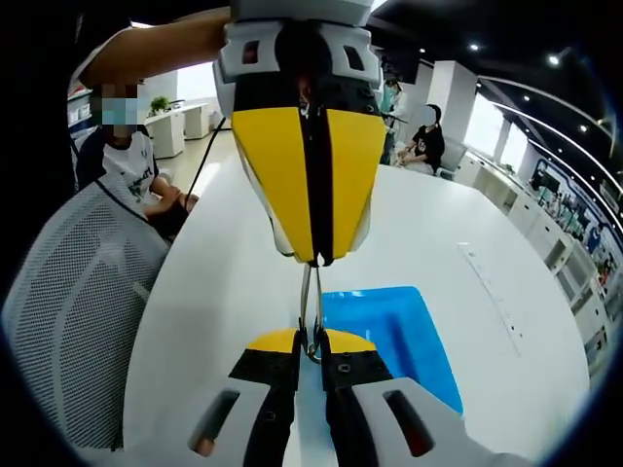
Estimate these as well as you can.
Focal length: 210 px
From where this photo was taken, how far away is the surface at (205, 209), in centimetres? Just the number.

35.9

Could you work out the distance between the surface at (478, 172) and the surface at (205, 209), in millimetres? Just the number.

3088

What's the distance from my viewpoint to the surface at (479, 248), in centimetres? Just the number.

39.5

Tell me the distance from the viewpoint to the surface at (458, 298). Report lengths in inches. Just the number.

10.7

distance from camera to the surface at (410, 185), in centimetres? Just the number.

61.3

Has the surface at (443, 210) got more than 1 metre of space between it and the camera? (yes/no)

no

